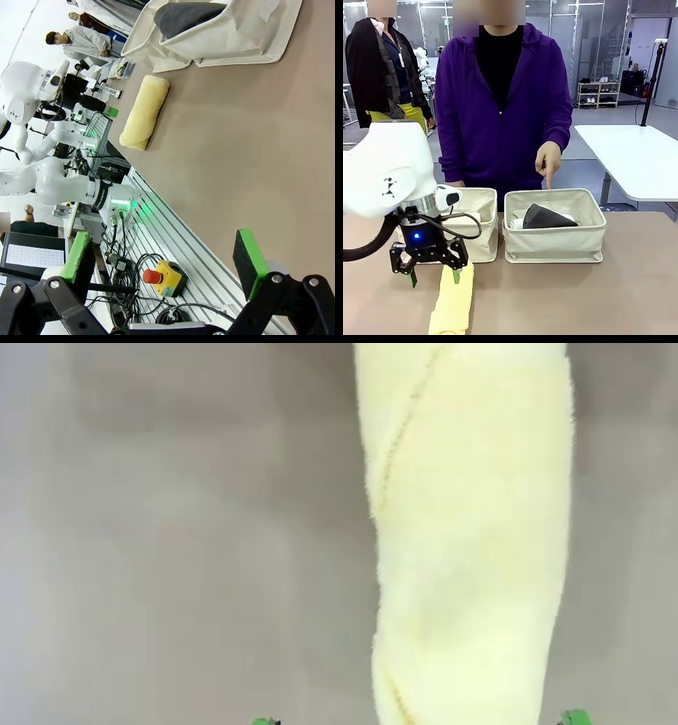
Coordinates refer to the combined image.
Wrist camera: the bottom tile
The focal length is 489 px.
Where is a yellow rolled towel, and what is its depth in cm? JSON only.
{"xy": [465, 517], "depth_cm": 16.2}
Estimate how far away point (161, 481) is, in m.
0.21
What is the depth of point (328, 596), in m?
0.24
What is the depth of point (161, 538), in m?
0.22
